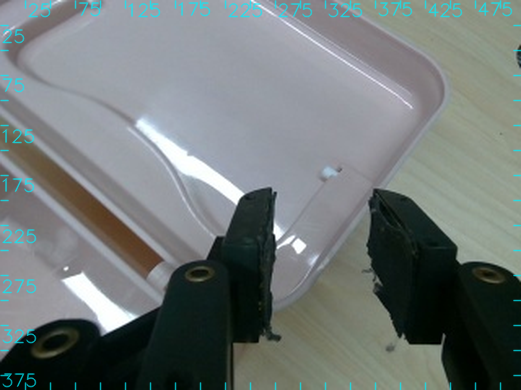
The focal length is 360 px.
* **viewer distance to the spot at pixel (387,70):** 0.190 metres
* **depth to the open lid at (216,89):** 0.192 metres
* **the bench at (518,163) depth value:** 0.257 metres
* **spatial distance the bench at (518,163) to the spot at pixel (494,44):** 0.111 metres
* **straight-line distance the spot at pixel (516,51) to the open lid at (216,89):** 0.271 metres
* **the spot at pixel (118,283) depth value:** 0.252 metres
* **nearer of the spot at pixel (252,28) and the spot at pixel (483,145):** the spot at pixel (252,28)
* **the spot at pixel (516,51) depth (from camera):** 0.285 metres
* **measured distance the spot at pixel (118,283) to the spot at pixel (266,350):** 0.111 metres
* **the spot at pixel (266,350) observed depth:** 0.233 metres
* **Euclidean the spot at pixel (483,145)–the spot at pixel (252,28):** 0.196 metres
